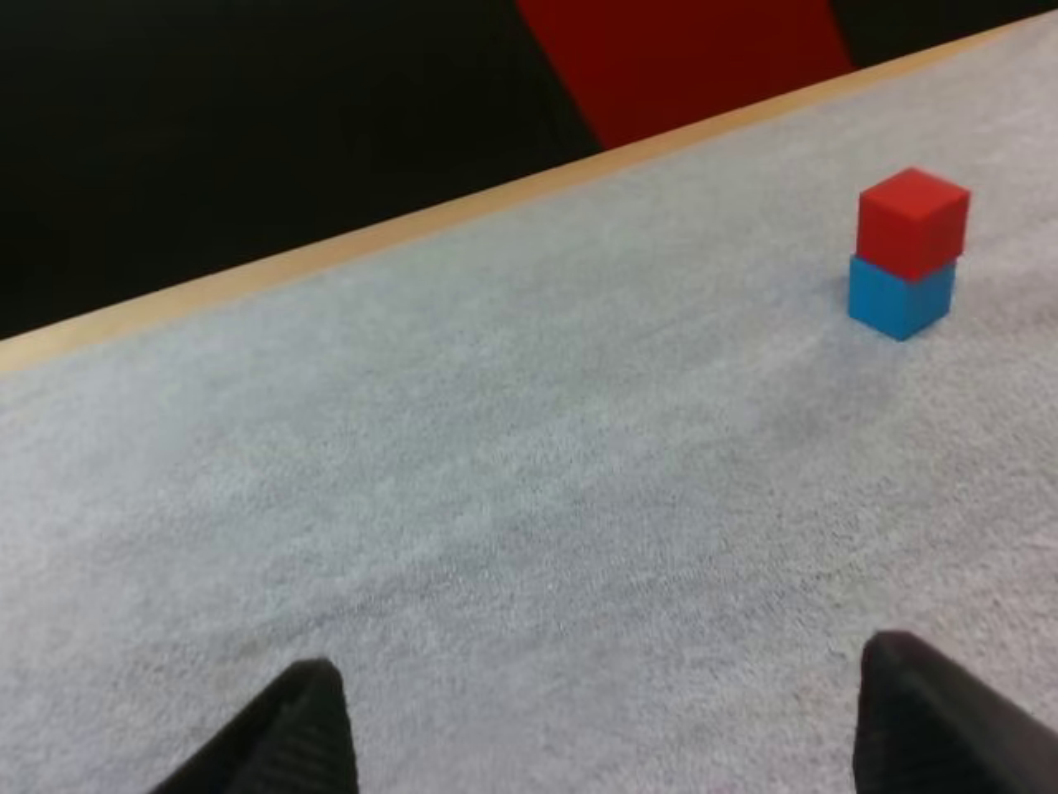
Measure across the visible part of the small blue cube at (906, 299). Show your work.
Physical span: about 5.0 cm
Opposite edges: (850, 297), (949, 302)
Span in the image = sqrt((949 - 850)^2 + (302 - 297)^2) = 99 px
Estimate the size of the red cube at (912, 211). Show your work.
Physical span: about 5.6 cm
Opposite edges: (904, 278), (918, 169)
Span in the image = sqrt((918 - 904)^2 + (278 - 169)^2) = 110 px
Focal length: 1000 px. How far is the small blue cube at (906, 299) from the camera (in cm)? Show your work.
Depth = focal length * physical span / span in the image = 1000 * 5.0 / 99 = 50.5 cm
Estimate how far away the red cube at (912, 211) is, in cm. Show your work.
Depth = focal length * physical span / span in the image = 1000 * 5.6 / 110 = 50.9 cm
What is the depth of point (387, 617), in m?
0.45
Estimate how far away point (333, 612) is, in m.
0.46
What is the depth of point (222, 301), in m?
0.69
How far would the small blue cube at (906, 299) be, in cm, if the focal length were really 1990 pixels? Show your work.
Depth = focal length * physical span / span in the image = 1990 * 5.0 / 99 = 100.5 cm
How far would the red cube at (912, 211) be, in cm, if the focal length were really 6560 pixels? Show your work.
Depth = focal length * physical span / span in the image = 6560 * 5.6 / 110 = 334.0 cm
